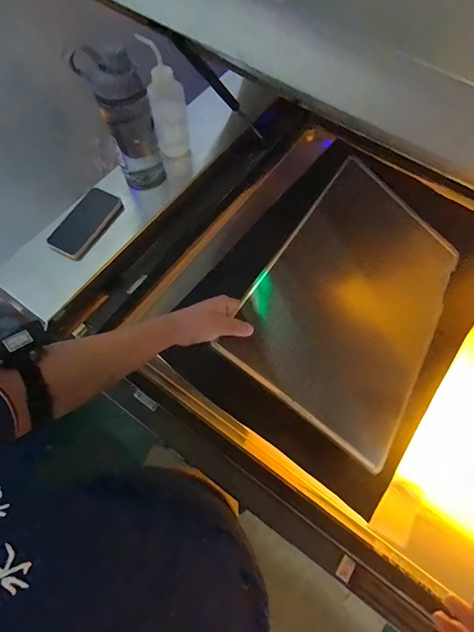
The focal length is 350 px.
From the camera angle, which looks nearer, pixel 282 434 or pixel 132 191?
pixel 282 434

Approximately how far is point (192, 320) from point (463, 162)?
0.759 metres

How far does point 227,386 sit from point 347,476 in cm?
25.0

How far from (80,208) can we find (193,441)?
0.508 metres

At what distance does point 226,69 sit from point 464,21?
511 millimetres

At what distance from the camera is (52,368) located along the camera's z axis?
42.8cm

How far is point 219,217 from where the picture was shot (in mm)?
779

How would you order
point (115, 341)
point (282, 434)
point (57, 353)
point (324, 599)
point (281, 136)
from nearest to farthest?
point (57, 353) < point (115, 341) < point (282, 434) < point (281, 136) < point (324, 599)

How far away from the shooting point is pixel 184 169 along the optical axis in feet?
2.586

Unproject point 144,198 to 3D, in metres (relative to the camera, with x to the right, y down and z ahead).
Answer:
(-0.196, -0.250, 0.745)

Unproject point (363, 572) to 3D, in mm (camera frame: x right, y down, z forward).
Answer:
(193, 390, 533)

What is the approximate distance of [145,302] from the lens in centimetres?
69.7

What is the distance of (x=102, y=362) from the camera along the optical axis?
0.472m

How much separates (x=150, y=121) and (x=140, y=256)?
262 millimetres

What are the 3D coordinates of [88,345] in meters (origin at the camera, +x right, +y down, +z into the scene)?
(-0.192, 0.038, 0.453)

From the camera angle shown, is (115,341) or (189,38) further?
(189,38)

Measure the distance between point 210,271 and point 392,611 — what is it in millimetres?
637

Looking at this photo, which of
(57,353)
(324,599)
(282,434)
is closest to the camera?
(57,353)

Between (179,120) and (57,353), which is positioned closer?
(57,353)

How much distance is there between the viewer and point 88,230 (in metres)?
0.693

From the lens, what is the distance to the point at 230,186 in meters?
0.794

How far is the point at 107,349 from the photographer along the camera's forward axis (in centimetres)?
47.0

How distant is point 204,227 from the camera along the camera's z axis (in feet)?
2.536
